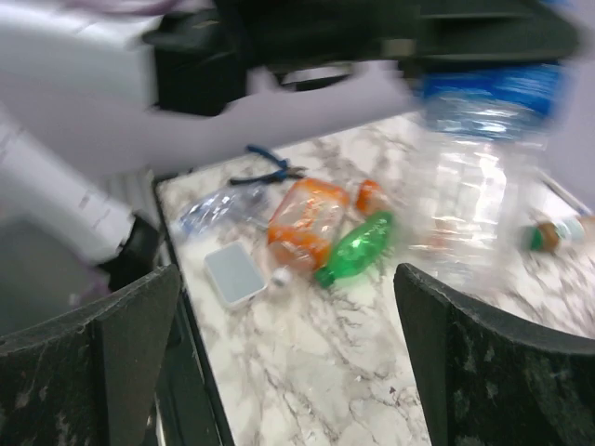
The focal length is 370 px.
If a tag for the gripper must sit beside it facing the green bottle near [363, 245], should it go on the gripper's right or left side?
Right.

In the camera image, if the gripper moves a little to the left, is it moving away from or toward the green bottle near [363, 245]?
Away from.

